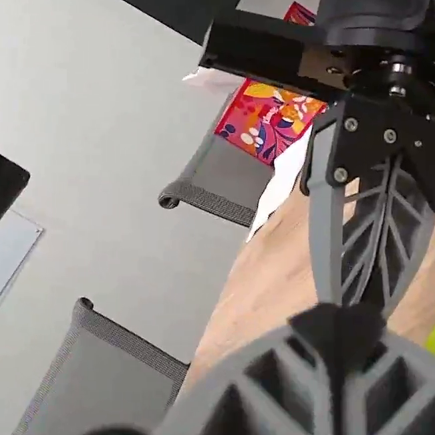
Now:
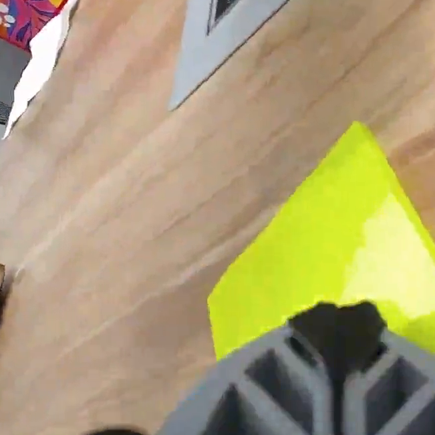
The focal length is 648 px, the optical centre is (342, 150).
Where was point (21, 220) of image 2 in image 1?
[255, 316]
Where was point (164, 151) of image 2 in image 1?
hidden
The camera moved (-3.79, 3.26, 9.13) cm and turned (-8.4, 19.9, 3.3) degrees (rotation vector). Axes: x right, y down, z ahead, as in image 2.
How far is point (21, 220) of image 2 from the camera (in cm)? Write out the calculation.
Same point in image 1: (255, 316)
Lens distortion: too large to triangulate
Depth ≈ 49.4 cm
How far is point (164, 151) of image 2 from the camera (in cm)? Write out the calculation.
Same point in image 1: hidden, so can't triangulate
Depth ≈ 30.1 cm
